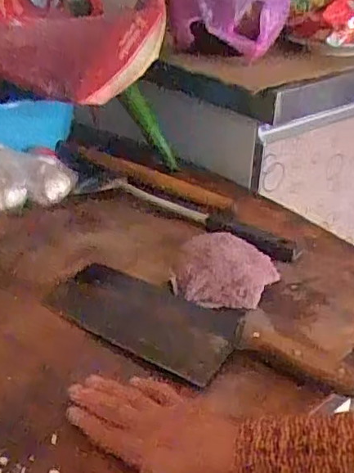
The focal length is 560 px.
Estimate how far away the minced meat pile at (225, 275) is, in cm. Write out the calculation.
Edges: (171, 274), (280, 274)
Real span ≈ 12.1 cm
Apparent span = 280 - 171 = 109 px
Depth = focal length × real span / apparent span = 560 × 12.1 / 109 = 62.2 cm
